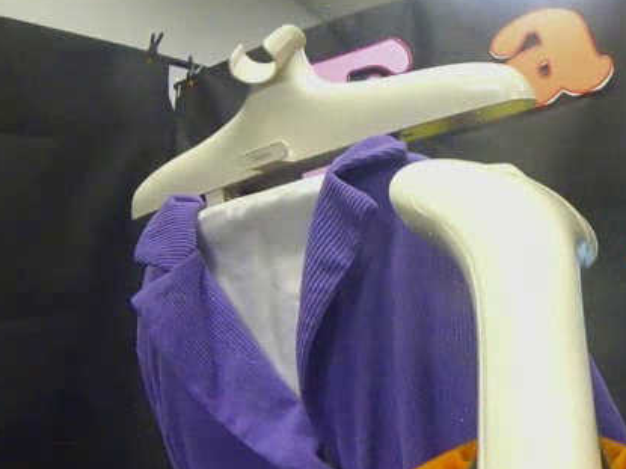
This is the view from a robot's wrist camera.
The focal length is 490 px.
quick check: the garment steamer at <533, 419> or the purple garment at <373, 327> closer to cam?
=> The garment steamer is closer to the camera.
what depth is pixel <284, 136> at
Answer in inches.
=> Approximately 15.7 inches.
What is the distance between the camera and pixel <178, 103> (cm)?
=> It's roughly 140.7 centimeters from the lens.
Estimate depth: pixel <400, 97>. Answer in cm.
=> Close to 34.6 centimeters.
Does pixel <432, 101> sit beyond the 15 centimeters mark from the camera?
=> yes
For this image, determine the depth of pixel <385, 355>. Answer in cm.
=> About 29.8 centimeters from the camera.
